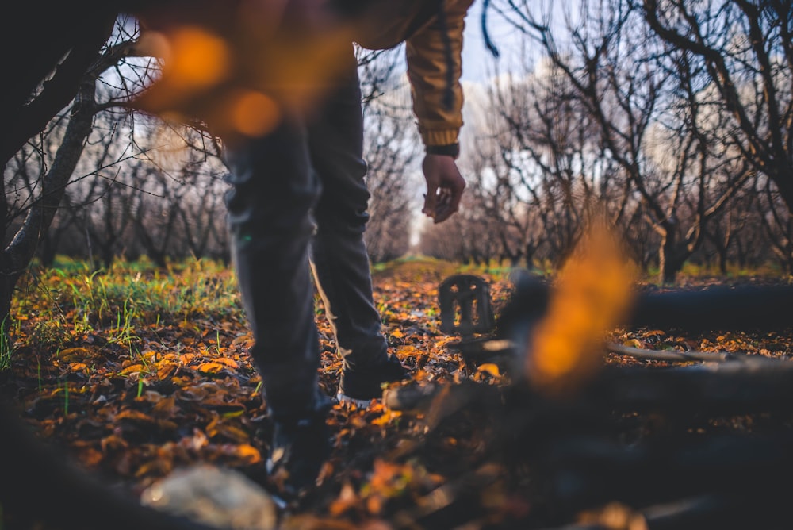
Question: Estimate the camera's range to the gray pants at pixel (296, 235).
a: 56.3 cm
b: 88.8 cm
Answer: b

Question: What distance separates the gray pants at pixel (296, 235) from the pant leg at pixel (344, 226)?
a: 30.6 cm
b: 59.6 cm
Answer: a

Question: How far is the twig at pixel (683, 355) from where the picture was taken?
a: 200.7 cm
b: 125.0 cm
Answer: b

